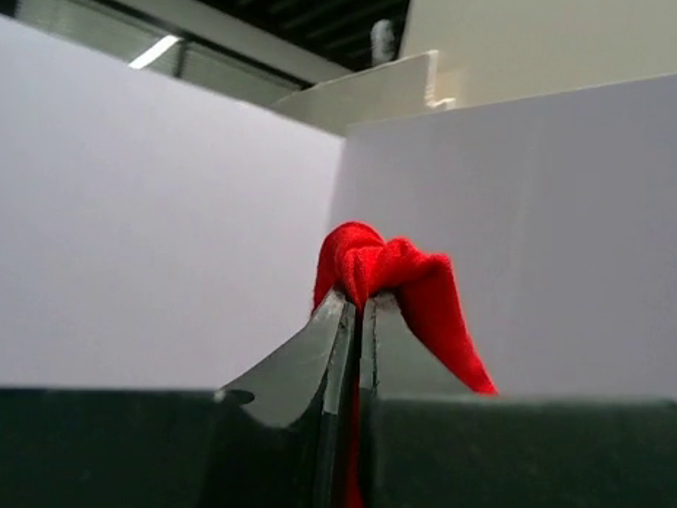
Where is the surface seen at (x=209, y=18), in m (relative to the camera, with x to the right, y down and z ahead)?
(-0.899, -1.655, 4.029)

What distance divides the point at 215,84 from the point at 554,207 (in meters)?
3.783

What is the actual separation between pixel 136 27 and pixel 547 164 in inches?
150.23

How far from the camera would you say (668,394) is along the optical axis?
0.459 metres

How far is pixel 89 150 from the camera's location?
749mm

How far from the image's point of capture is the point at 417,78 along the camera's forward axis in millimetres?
896

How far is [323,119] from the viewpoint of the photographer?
1.112 metres

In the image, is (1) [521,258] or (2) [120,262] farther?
(2) [120,262]

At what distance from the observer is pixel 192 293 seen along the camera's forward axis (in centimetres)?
82.2

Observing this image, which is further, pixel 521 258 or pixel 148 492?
pixel 521 258

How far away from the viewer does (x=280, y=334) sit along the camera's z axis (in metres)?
0.897

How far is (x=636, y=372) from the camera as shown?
48.4 cm

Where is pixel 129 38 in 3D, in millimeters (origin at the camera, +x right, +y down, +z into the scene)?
(-1355, -1402, 3779)

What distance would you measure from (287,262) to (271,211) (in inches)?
3.28

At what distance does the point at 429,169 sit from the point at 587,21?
0.886ft

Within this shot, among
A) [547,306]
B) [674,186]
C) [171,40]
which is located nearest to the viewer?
[674,186]

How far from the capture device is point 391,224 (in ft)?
2.678

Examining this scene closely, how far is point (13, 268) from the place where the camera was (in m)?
0.702

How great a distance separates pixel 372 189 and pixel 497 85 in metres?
0.239

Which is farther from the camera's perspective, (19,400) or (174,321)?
(174,321)

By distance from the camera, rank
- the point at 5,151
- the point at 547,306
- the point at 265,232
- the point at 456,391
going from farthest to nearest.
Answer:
the point at 265,232
the point at 5,151
the point at 547,306
the point at 456,391

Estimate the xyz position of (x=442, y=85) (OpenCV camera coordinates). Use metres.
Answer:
(0.162, -0.262, 0.871)

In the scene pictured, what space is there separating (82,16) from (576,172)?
3.836 meters
